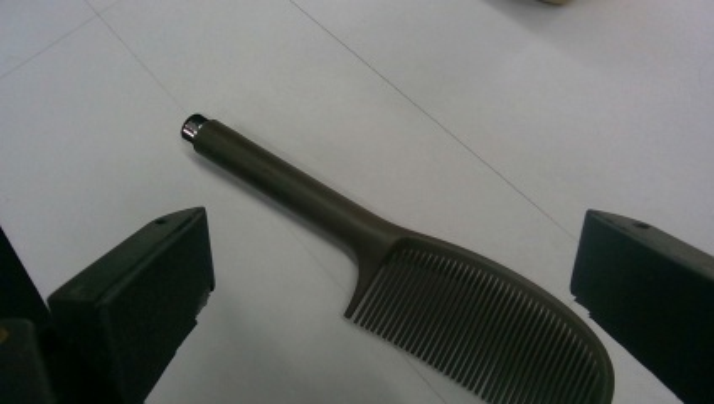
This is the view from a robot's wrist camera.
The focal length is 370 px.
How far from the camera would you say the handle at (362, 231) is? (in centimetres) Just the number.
16.0
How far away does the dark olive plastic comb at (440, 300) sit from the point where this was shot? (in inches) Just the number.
6.1
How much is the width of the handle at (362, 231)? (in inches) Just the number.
0.7
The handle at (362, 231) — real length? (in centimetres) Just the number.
11.1
